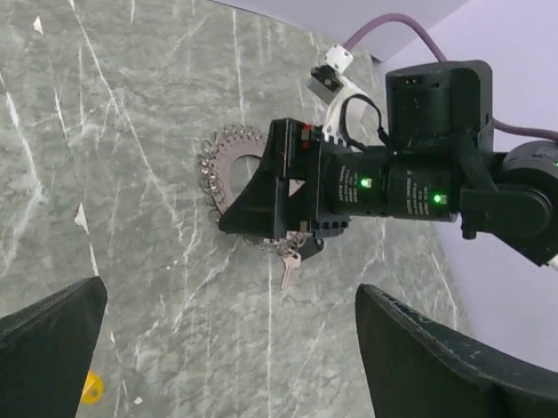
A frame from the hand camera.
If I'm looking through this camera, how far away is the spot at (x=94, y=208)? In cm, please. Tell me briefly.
Along the camera's viewing axis, the spot at (x=94, y=208) is 38.8 cm out.
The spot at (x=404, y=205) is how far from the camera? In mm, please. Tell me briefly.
Measured from the camera, the spot at (x=404, y=205) is 361 mm away.
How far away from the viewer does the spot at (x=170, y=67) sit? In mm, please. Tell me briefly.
From where the picture was taken, the spot at (x=170, y=67) is about 513 mm away.
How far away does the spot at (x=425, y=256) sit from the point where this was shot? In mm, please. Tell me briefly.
The z-distance from the camera to the spot at (x=425, y=256) is 739 mm.
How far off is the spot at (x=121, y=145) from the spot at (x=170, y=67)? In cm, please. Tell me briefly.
The real-world distance between the spot at (x=170, y=67) and the spot at (x=121, y=145) is approximately 13.1 cm.
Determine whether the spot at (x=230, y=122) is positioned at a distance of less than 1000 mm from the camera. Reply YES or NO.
YES.
